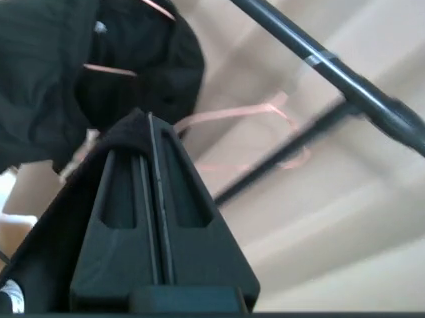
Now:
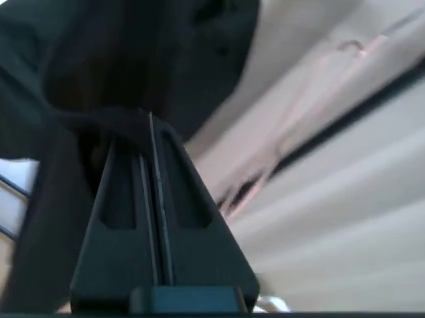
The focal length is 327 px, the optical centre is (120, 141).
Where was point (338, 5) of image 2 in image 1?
[269, 79]
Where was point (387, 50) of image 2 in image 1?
[308, 124]
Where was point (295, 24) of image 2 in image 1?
[235, 91]
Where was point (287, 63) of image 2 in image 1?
[227, 124]
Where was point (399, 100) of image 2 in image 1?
[318, 170]
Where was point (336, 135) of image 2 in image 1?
[252, 183]
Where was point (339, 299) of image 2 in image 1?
out of view
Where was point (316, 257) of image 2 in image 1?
out of view
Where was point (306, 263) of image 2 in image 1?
out of view
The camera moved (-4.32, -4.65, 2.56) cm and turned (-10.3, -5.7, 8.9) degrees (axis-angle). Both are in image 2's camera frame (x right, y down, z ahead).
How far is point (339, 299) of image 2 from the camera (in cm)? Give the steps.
Match in image 1: out of view, so can't triangulate
Estimated depth ≈ 107.1 cm
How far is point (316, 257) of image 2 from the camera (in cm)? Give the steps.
Match in image 1: out of view, so can't triangulate
Estimated depth ≈ 96.1 cm
